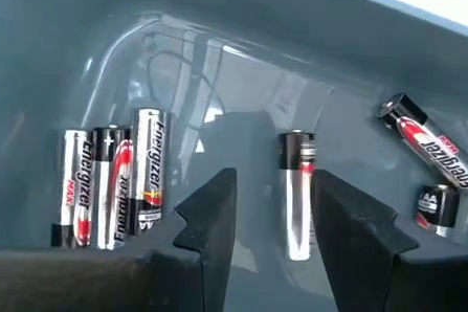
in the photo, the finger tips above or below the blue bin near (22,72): below
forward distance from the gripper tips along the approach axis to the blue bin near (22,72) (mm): 13
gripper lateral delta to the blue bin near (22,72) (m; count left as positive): 0.083
